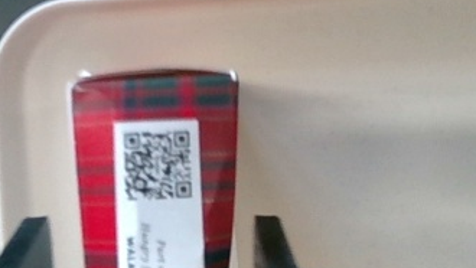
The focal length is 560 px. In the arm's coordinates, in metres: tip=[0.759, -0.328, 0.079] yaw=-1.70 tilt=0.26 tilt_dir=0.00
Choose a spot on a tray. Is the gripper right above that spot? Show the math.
Tray: pixel (414, 120)
Where the gripper would land: (145, 234)
Gap right in the picture ≈ 0.104 m
Gap up in the picture ≈ 0.031 m
Picture right, in the arm's axes = (cos(yaw), sin(yaw)) = (cos(-1.70), sin(-1.70)) = (-0.129, -0.992)
Picture up, in the arm's axes = (-sin(yaw), cos(yaw)) = (0.992, -0.129)
Move = gap right × picture right + gap up × picture up = 0.104 × (-0.129, -0.992) + 0.031 × (0.992, -0.129) = (0.017, -0.107) m
Goal = tip + move = (0.759, -0.328) + (0.017, -0.107) = (0.776, -0.435) m
Length of the move = √(0.017² + (-0.107)²) = 0.108 m
Lined up (within 0.02 m)? 0.108 ≥ 0.02, so no
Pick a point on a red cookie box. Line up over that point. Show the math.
Red cookie box: pixel (155, 221)
Where the gripper would land: (145, 234)
Gap right in the picture ≈ 0.007 m
Gap up in the picture ≈ 0.011 m
Picture right, in the arm's axes = (cos(yaw), sin(yaw)) = (cos(-1.70), sin(-1.70)) = (-0.129, -0.992)
Picture up, in the arm's axes = (-sin(yaw), cos(yaw)) = (0.992, -0.129)
Move = gap right × picture right + gap up × picture up = 0.007 × (-0.129, -0.992) + 0.011 × (0.992, -0.129) = (0.010, -0.008) m
Goal = tip + move = (0.759, -0.328) + (0.010, -0.008) = (0.769, -0.336) m
Length of the move = √(0.010² + (-0.008)²) = 0.013 m
Lined up to begin with (within 0.02 m)? 0.013 < 0.02, so yes
